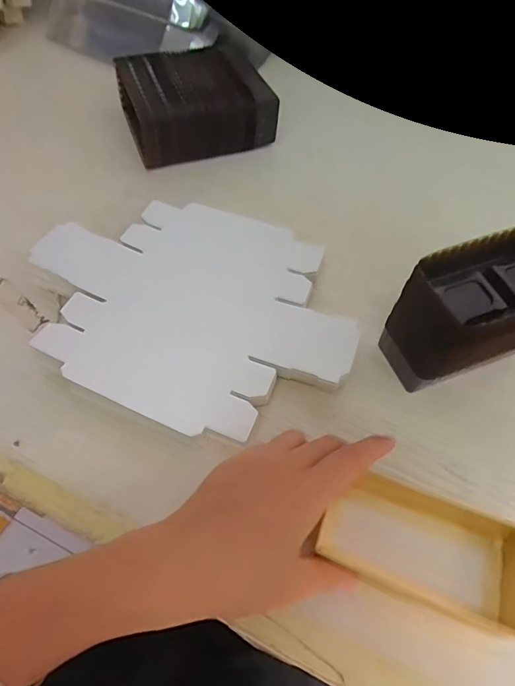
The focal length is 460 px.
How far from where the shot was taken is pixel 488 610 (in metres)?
0.27

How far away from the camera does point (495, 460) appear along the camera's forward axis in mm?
324

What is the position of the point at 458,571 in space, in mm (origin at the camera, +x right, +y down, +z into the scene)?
(121, 137, 278)

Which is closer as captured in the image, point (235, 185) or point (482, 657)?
point (482, 657)

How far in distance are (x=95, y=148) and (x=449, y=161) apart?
35.4cm

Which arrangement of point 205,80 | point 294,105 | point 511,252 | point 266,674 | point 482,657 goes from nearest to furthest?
1. point 482,657
2. point 511,252
3. point 266,674
4. point 205,80
5. point 294,105

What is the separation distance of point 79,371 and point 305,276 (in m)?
0.18

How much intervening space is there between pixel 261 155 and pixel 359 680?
437 mm

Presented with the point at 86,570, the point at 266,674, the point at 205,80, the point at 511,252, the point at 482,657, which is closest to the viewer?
the point at 86,570

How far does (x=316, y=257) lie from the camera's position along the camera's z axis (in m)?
0.38

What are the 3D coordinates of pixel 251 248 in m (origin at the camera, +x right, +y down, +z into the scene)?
(-0.005, -0.078, 0.380)

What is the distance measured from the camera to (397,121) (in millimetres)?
509

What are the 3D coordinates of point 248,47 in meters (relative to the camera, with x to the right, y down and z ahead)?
(-0.011, -0.354, 0.556)

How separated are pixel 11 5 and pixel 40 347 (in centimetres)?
51.0

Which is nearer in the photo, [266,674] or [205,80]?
[266,674]

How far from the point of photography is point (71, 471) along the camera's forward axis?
0.973ft

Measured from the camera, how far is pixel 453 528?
289 mm

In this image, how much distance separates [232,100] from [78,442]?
335 millimetres

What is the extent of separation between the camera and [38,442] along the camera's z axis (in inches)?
12.11

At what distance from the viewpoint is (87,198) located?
42.1cm

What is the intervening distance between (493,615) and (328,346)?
18.8 cm

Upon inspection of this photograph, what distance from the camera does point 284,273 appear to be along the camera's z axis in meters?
0.37
